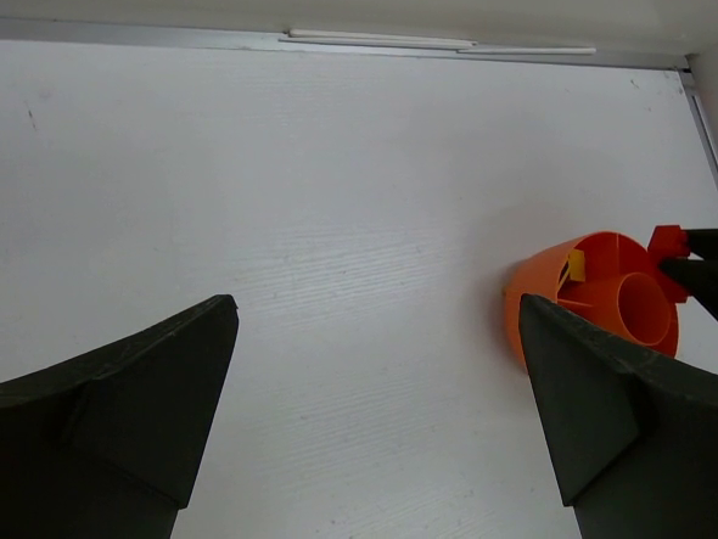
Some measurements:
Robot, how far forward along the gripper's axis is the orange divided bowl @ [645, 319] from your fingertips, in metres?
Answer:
0.140 m
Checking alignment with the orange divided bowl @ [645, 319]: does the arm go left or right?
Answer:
right
